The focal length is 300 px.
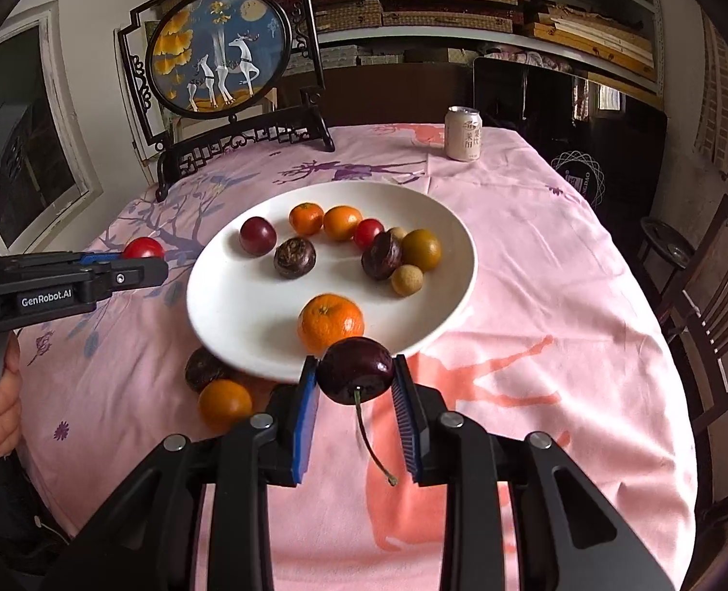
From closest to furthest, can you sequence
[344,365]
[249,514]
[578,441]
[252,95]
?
[249,514], [344,365], [578,441], [252,95]

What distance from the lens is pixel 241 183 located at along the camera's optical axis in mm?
445

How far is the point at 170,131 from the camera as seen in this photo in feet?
3.975

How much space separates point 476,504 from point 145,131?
29.30 inches

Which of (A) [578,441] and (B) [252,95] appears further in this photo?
(B) [252,95]

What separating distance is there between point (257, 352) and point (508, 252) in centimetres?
25.0

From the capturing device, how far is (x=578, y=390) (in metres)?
0.165

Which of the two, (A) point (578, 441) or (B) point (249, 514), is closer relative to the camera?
(B) point (249, 514)

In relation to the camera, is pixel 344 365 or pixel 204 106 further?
pixel 204 106

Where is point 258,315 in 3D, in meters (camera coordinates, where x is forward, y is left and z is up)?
(0.241, 0.089, -0.017)

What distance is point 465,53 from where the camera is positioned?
35.33 inches

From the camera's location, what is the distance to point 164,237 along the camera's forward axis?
37.4 centimetres

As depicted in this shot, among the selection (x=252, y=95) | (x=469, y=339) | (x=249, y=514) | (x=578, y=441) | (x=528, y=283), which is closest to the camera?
(x=249, y=514)

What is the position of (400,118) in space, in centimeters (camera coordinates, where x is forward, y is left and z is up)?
(106.5, -15.4, 72.7)

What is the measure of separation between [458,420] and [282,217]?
308 millimetres

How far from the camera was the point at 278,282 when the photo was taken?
268 mm

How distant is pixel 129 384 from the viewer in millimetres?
199

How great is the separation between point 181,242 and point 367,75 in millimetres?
1073

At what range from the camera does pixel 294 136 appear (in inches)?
22.49

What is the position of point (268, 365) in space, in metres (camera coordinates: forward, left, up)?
(0.190, 0.065, -0.047)

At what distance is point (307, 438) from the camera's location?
0.270ft

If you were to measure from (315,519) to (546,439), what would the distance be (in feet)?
0.452

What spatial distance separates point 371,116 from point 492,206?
3.251ft
